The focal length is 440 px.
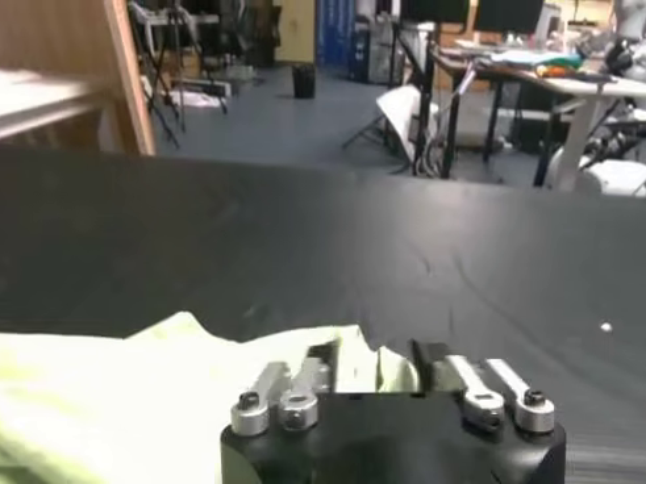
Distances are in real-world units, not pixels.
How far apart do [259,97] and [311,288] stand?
4964 millimetres

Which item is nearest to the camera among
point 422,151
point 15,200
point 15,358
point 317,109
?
point 15,358

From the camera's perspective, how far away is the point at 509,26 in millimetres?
3311

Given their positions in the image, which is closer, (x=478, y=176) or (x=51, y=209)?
(x=51, y=209)

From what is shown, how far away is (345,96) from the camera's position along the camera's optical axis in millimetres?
5187

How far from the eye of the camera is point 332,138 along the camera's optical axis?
3590 millimetres

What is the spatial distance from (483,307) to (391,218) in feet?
0.480

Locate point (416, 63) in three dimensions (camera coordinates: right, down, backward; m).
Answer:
(0.752, -1.427, -3.439)

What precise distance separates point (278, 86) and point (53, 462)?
5828mm

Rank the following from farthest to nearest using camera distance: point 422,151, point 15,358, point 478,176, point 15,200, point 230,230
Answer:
point 478,176
point 422,151
point 15,200
point 230,230
point 15,358

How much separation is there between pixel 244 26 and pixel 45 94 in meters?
5.727

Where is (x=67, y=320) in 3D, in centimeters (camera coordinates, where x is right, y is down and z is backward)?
(-16.4, 5.1, -29.1)

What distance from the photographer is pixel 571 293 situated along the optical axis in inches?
12.32

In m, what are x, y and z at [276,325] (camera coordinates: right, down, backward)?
(-0.029, 0.054, -0.285)

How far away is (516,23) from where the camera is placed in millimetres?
3294

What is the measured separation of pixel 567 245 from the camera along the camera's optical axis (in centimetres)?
37.7

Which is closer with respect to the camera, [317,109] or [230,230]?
[230,230]

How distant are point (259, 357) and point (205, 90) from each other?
5.218 m

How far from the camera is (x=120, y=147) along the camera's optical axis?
1225mm

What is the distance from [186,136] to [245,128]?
1.672 ft

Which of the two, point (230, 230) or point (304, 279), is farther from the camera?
point (230, 230)

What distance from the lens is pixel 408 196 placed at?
46.8 cm

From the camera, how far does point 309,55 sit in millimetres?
7330
